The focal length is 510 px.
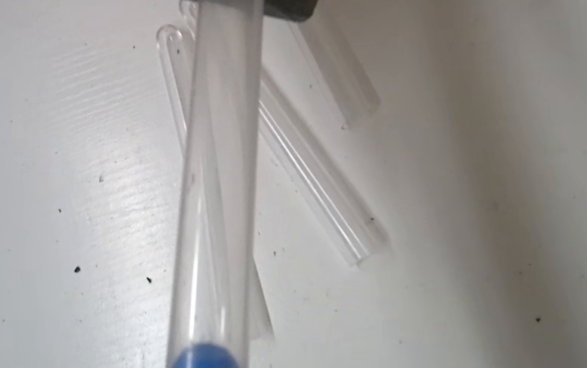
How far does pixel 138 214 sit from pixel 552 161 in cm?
17.8

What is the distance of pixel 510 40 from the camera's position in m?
0.233

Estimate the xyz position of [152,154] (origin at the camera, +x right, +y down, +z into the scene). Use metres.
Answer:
(-0.071, -0.014, 0.245)

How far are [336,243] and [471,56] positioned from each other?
0.094m

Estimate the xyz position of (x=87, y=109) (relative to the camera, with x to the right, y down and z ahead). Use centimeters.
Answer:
(-11.0, -3.7, 25.3)

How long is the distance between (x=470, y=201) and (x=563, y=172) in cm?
3.5

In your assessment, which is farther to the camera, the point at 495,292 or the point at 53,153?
the point at 53,153

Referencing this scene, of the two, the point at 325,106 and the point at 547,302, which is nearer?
the point at 547,302

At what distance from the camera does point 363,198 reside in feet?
0.755

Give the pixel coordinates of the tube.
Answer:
(222, 155)

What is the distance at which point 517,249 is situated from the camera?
22.1 cm

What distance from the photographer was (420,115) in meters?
0.232

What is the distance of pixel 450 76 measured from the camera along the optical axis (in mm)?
233

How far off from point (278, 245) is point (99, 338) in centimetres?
9.6

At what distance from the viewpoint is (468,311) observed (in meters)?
0.219

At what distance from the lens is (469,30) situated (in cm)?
23.6

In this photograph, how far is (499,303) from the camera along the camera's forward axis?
219 mm
